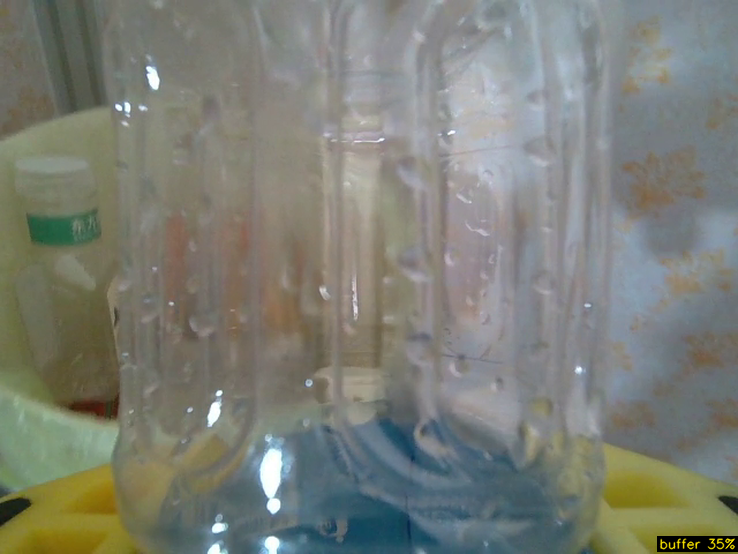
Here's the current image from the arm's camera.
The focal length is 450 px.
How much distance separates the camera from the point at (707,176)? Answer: Around 32.6 centimeters.
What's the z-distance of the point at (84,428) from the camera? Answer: Around 16.7 centimeters.
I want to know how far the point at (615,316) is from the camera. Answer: Around 42.5 centimeters.
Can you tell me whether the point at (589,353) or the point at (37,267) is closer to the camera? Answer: The point at (37,267).
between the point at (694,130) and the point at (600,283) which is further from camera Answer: The point at (600,283).
